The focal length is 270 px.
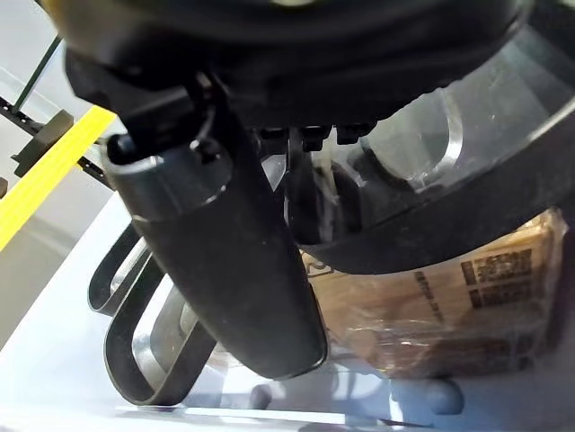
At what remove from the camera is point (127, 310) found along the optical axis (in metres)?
0.292

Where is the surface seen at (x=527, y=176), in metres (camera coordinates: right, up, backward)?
(0.087, 0.017, -0.098)

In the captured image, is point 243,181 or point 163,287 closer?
point 243,181

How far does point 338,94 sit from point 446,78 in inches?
0.84

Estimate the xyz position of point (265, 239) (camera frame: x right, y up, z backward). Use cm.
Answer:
(-0.6, -0.4, -7.3)

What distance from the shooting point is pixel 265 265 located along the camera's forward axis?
0.076m

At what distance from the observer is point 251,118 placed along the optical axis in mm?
65

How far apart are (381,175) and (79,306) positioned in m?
0.439

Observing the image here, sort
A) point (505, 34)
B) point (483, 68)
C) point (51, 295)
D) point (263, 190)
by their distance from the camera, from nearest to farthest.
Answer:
1. point (505, 34)
2. point (263, 190)
3. point (483, 68)
4. point (51, 295)

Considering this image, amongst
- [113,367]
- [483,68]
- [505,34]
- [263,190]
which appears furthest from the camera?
[113,367]

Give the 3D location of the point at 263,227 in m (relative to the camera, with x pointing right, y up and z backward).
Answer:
(-0.006, -0.001, -0.072)

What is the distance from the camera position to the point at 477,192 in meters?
0.107

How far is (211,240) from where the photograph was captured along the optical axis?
0.221ft

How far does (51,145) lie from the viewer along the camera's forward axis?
68.9 cm

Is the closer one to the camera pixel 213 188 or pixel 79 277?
pixel 213 188

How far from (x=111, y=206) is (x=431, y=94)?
1.618ft

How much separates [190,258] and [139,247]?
17.43 inches

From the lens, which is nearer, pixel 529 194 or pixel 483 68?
pixel 529 194

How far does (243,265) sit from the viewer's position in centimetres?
7.3

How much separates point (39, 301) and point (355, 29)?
475 millimetres

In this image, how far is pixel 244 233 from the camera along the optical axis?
6.9 centimetres

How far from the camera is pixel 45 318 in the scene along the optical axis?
350 millimetres

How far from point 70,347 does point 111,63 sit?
43.8 cm
